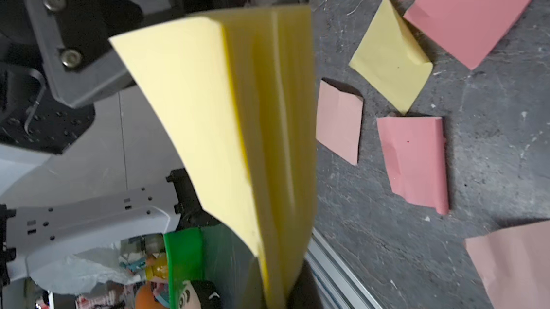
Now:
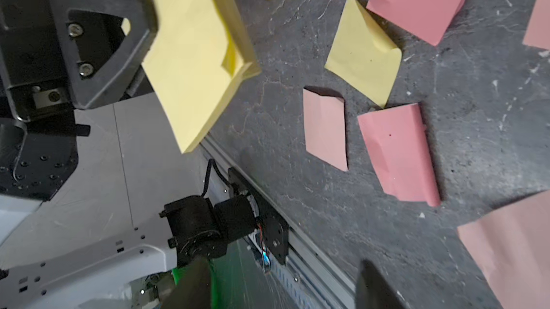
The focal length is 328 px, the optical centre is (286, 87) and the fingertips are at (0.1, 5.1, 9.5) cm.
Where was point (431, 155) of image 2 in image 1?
[446, 167]
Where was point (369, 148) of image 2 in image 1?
[384, 149]
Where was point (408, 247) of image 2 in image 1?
[409, 244]
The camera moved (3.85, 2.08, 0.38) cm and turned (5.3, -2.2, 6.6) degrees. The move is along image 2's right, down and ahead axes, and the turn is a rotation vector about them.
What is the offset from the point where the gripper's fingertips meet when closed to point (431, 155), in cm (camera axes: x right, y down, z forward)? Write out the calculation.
In image 1: (446, 167)
Lens distortion: small
With the camera's turn undone = (446, 167) rotated by (-5.3, 2.2, -6.6) degrees = (477, 181)
Disparity in x = 477 − 431 = 46 px
Pixels from centre = 477 − 286 = 191 px
Depth = (focal length × move right − pixels from centre × move ahead) / disparity = (328 × 3.85 − 191 × 0.38) / 46 = (1262.8 − 72.58) / 46 = 1190.22 / 46 = 25.9 cm
Right of the camera ≈ 11.5 cm
Down from the camera ≈ 5.1 cm
From the fingertips = (right, down, depth) − fingertips = (11.5, 5.1, 25.9) − (0.1, 5.1, 9.5) = (11.4, 0.0, 16.4) cm
Would closing now pinch that exact spot? no
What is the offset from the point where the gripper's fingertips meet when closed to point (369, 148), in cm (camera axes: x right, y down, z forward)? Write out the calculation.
In image 1: (384, 149)
Lens distortion: small
With the camera's turn undone = (384, 149) rotated by (-5.3, 2.2, -6.6) degrees = (409, 169)
Disparity in x = 409 − 369 = 40 px
Pixels from centre = 409 − 286 = 123 px
Depth = (focal length × move right − pixels from centre × move ahead) / disparity = (328 × 3.85 − 123 × 0.38) / 40 = (1262.8 − 46.74) / 40 = 1216.06 / 40 = 30.4 cm
Right of the camera ≈ 7.8 cm
Down from the camera ≈ 5.3 cm
From the fingertips = (right, down, depth) − fingertips = (7.8, 5.3, 30.4) − (0.1, 5.1, 9.5) = (7.7, 0.2, 20.9) cm
Would closing now pinch that exact spot? no
